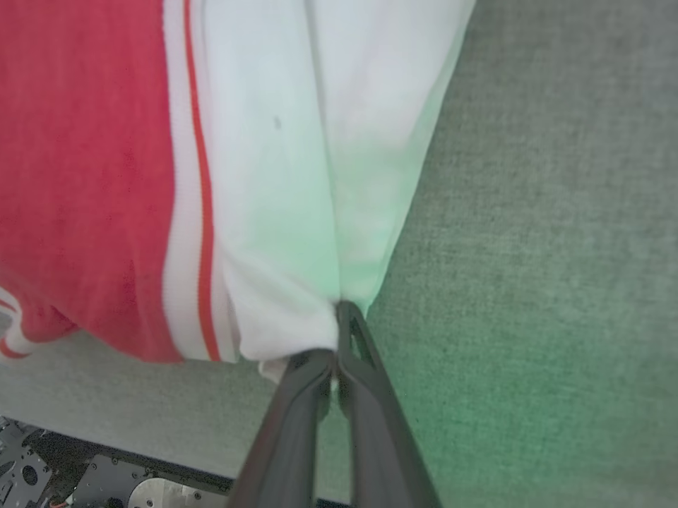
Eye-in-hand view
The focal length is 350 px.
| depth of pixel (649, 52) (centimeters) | 8 |
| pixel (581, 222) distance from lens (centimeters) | 9 |
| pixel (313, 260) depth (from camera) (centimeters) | 10 |
